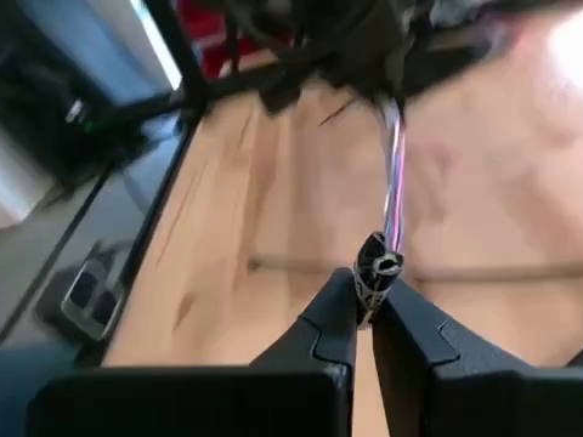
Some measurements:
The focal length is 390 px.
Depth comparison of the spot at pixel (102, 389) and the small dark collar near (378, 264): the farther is the small dark collar near (378, 264).
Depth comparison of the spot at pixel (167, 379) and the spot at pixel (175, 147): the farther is the spot at pixel (175, 147).
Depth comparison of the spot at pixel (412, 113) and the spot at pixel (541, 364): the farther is the spot at pixel (412, 113).
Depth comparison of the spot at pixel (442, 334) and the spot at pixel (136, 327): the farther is the spot at pixel (136, 327).
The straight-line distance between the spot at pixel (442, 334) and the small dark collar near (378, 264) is 20 millimetres.
